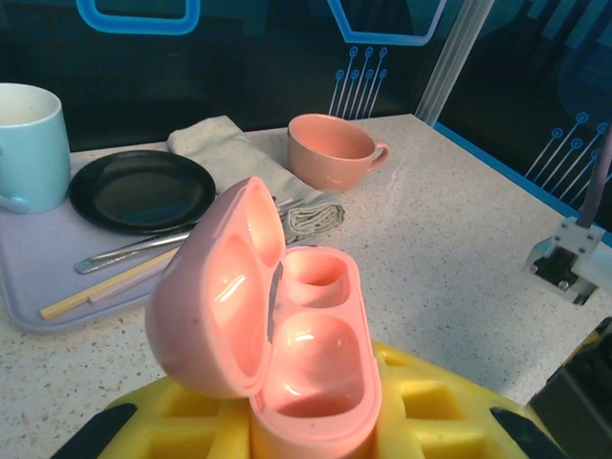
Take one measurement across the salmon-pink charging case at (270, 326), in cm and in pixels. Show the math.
True size ≈ 4.4 cm
Endpoints: (185, 243), (373, 427)
Apparent size = √((373 − 185)² + (427 − 243)²) = 263 px
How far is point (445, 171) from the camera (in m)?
0.647
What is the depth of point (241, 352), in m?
0.063
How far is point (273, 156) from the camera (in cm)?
55.8
